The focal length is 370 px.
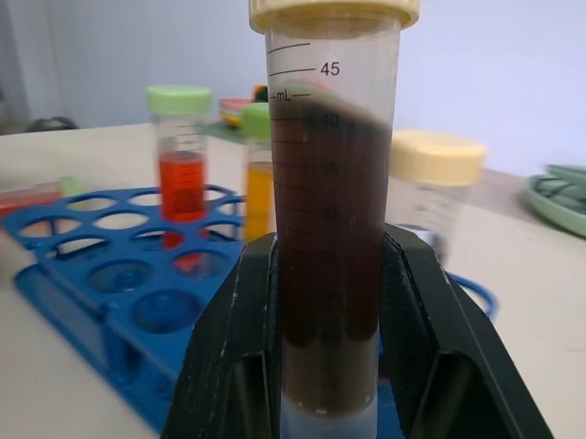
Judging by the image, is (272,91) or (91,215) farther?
(91,215)

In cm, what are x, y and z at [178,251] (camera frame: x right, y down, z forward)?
(-5.8, 1.6, 18.9)

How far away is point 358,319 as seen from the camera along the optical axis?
0.08 m

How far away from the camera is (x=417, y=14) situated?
0.07 m

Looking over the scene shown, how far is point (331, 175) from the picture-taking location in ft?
0.24

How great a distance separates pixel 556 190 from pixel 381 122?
1.456ft

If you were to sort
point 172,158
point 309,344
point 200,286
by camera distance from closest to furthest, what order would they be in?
point 309,344 → point 200,286 → point 172,158

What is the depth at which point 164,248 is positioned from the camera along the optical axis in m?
0.20

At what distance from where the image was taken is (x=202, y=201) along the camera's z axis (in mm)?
223

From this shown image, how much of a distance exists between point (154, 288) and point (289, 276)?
0.314 feet

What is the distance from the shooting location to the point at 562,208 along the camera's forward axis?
14.43 inches

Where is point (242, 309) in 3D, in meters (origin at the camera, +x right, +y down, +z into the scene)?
(-0.009, 0.016, 0.065)

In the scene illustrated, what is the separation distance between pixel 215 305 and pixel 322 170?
0.03 meters

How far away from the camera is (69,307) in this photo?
0.532ft

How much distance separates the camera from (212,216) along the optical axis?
0.751 feet

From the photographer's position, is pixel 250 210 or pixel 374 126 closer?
pixel 374 126

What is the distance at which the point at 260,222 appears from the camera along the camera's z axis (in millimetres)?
177

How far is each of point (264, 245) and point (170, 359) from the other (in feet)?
0.21

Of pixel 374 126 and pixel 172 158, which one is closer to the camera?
pixel 374 126

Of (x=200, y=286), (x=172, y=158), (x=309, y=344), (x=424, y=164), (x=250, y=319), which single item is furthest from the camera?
(x=172, y=158)

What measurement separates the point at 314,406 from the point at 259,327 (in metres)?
0.04

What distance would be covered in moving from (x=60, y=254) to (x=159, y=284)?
7.0 cm

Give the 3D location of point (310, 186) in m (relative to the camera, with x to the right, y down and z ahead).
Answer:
(0.004, -0.007, 0.074)
